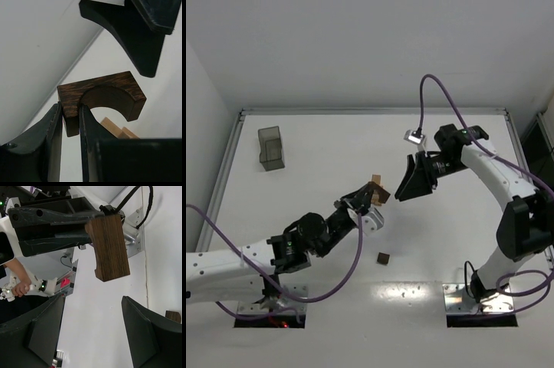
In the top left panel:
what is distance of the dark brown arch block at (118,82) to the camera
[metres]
0.150 m.
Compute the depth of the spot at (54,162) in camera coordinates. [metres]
0.095 m.
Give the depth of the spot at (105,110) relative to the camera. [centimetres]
53.8 cm.
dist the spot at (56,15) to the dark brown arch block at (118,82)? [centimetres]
69.0 cm.
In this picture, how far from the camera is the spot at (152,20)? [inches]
4.7 in.
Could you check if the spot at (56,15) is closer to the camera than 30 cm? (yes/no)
No.
